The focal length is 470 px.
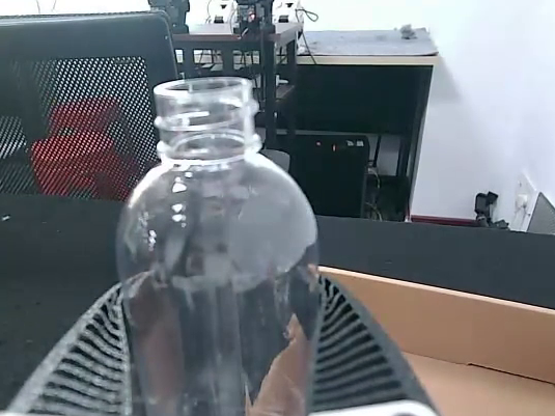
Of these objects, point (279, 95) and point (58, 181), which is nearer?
point (58, 181)

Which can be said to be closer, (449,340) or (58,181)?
(449,340)

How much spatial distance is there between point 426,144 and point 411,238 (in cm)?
133.4

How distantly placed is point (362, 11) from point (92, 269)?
146.7 centimetres

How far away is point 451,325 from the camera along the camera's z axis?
282mm

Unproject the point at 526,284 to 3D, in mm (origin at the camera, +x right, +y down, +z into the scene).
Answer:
(179, 55, 352)

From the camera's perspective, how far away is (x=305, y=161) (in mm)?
1598

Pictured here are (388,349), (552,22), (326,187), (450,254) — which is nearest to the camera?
(388,349)

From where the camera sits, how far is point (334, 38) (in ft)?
5.27

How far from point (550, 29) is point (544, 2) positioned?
0.262 feet

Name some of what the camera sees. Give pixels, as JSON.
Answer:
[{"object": "clear bottle", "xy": [217, 267]}]

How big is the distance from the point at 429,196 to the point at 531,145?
0.48 meters

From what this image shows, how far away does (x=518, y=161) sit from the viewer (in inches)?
53.91

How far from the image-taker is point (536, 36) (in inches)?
49.19

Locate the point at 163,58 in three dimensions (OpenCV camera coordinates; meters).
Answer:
(-0.125, -0.163, 0.506)

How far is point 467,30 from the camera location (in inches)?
59.16

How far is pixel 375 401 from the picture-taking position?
8.8cm

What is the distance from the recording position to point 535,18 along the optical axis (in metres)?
1.25
